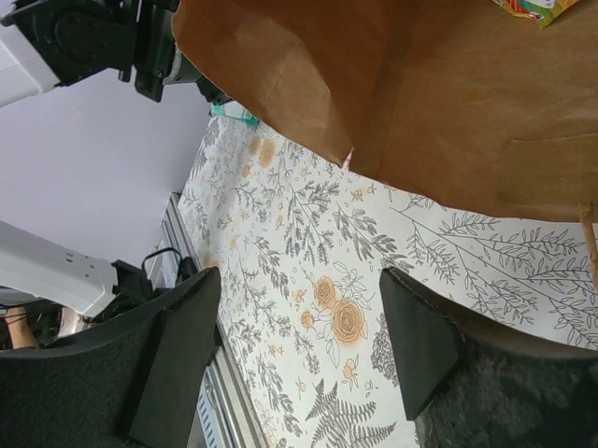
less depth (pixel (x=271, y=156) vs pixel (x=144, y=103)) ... Pixel (x=271, y=156)
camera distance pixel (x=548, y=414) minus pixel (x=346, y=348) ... -273 millimeters
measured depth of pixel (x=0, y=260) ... 391 millimeters
